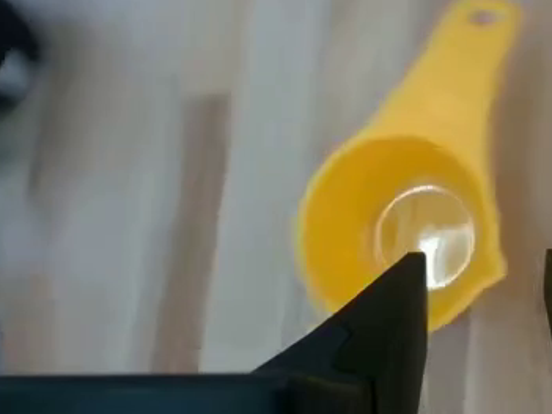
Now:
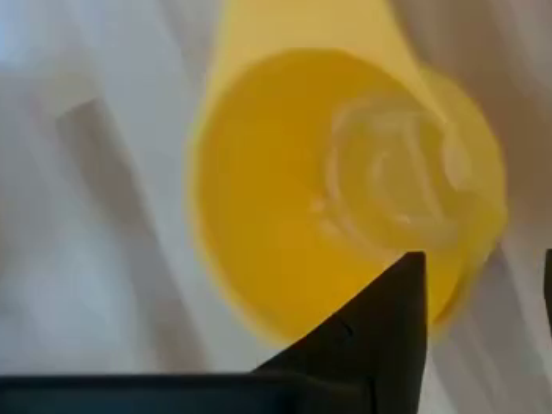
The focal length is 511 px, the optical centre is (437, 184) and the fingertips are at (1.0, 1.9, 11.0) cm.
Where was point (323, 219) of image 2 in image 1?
[363, 245]
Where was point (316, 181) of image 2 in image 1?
[371, 220]
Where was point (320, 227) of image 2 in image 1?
[359, 250]
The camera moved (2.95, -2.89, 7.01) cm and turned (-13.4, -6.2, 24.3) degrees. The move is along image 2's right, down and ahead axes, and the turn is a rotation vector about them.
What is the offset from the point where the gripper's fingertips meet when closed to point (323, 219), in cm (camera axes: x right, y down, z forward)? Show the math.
In image 1: (363, 245)
Lens distortion: small
Without the rotation = (363, 245) rotated by (13.4, 6.2, -24.3) degrees = (424, 142)
Parallax in x = 424 - 323 = 101 px
Pixels from centre = 424 - 437 = -13 px
Depth = (focal length * move right - pixels from centre * move ahead) / parallax = (511 * 2.95 - (-13) * 7.01) / 101 = (1507.45 - (-91.13)) / 101 = 1598.58 / 101 = 15.8 cm
Right of the camera = (x - centre x) * depth / focal length = (323 - 437) * 15.8 / 511 = -3.5 cm
Down from the camera = (y - centre y) * depth / focal length = (219 - 184) * 15.8 / 511 = 1.1 cm
Offset = (right, down, depth) - fingertips = (-3.5, 1.1, 15.8) - (1.0, 1.9, 11.0) = (-4.5, -0.8, 4.8) cm
Between the fingers? no
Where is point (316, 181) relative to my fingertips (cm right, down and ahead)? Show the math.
In image 1: (371, 220)
Lens distortion: small
Without the rotation = (371, 220) rotated by (13.4, 6.2, -24.3) degrees = (421, 116)
Parallax in x = 421 - 316 = 105 px
Pixels from centre = 421 - 437 = -16 px
Depth = (focal length * move right - pixels from centre * move ahead) / parallax = (511 * 2.95 - (-16) * 7.01) / 105 = (1507.45 - (-112.16)) / 105 = 1619.61 / 105 = 15.4 cm
Right of the camera = (x - centre x) * depth / focal length = (316 - 437) * 15.4 / 511 = -3.6 cm
Down from the camera = (y - centre y) * depth / focal length = (181 - 184) * 15.4 / 511 = -0.1 cm
Offset = (right, down, depth) - fingertips = (-3.6, -0.1, 15.4) - (1.0, 1.9, 11.0) = (-4.6, -2.0, 4.4) cm
Between the fingers? no
